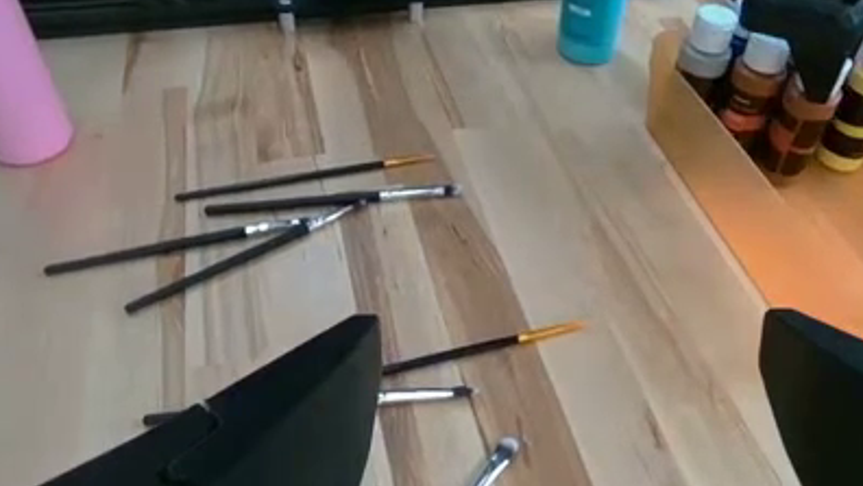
Q: Is the thin paintbrush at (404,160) currently positioned left of the claw?
A. Yes
B. No
A: A. Yes
Q: gripper goes 70 cm forward, fingertips past the thin paintbrush?
A. No
B. Yes
A: B. Yes
